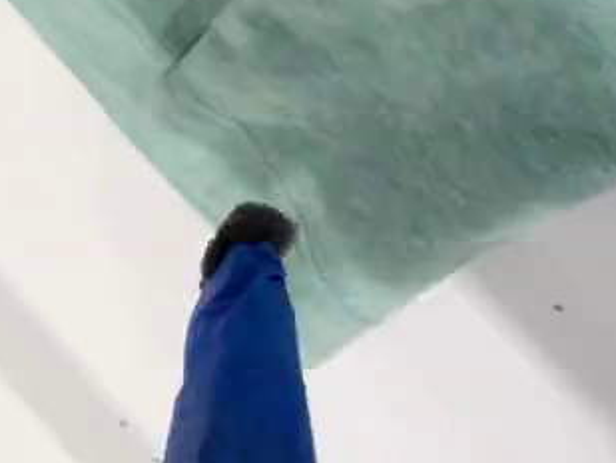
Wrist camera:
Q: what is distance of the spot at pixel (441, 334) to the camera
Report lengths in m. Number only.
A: 0.183
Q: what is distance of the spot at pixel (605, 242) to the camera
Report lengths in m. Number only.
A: 0.163
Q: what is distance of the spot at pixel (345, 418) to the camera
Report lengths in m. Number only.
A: 0.201
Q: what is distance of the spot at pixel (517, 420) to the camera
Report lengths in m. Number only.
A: 0.184
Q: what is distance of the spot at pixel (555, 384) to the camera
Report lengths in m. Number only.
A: 0.178
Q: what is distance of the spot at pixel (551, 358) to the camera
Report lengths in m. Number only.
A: 0.176
